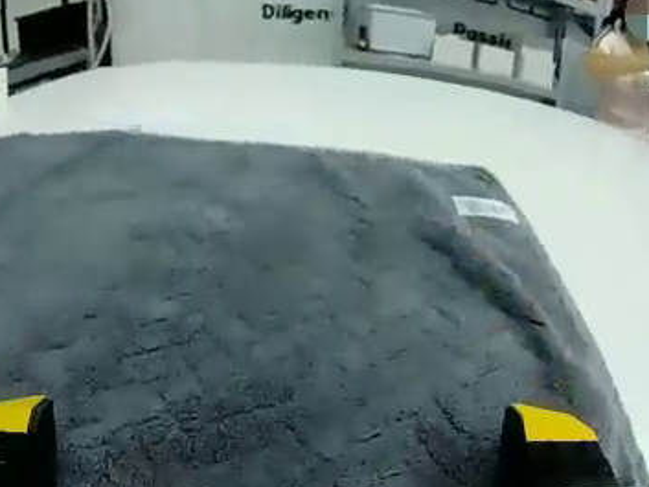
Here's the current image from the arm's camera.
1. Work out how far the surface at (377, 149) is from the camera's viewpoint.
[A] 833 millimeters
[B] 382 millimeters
[B]
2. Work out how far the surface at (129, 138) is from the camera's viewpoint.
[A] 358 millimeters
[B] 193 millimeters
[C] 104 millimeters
[A]
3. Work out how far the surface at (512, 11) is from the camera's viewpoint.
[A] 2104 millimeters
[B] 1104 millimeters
[A]
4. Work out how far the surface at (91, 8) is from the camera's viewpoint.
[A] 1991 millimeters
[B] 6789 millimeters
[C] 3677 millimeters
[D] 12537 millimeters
[A]
